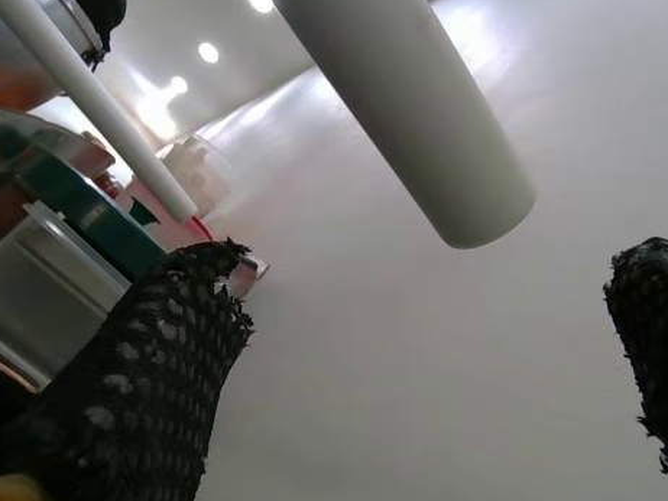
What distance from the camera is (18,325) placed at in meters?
0.682

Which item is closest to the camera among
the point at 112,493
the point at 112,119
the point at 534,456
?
the point at 112,493

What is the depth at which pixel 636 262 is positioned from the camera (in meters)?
0.088

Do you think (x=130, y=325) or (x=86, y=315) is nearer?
(x=130, y=325)

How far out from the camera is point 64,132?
3.389 ft

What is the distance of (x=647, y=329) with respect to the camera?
0.276 feet

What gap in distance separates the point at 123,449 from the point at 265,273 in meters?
0.813

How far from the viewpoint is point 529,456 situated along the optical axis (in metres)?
0.356

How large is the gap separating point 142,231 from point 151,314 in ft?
2.233

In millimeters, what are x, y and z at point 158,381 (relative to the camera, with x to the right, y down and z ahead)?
(-21, 15, 71)

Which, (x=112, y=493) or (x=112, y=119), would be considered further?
(x=112, y=119)

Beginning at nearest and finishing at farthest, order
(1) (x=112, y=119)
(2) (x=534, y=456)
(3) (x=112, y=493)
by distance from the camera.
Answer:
(3) (x=112, y=493)
(2) (x=534, y=456)
(1) (x=112, y=119)

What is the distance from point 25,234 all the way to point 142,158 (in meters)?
0.195

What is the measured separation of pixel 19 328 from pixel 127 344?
699mm

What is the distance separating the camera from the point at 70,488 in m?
0.065

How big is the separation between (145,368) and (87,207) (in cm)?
70.7

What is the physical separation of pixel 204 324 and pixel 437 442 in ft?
1.199

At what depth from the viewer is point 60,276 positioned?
0.688 meters

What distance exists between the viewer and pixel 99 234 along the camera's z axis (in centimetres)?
71.6

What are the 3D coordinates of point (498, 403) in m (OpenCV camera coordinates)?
(0.115, 0.107, 0.403)

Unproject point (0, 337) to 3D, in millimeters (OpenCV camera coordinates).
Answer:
(-370, 96, 676)

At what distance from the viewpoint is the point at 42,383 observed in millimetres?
677
